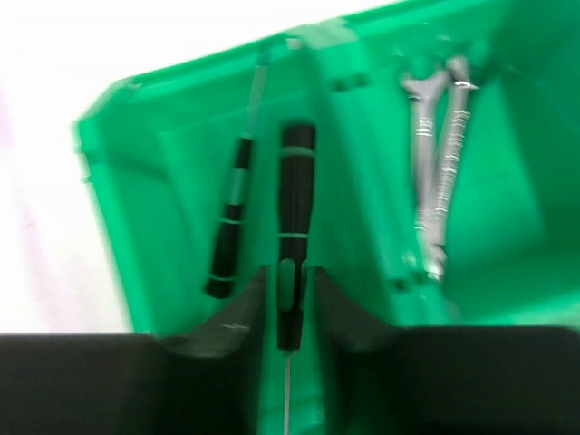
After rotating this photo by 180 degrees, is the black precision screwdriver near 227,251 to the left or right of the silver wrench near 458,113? right
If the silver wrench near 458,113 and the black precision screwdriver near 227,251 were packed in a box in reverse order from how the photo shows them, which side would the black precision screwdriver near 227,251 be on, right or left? right
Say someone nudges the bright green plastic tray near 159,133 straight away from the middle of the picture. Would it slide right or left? left
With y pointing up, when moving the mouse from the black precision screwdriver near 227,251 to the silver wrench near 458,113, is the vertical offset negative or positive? positive
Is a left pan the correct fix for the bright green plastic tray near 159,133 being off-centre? yes
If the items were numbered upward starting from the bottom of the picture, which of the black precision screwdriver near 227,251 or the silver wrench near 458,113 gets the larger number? the silver wrench
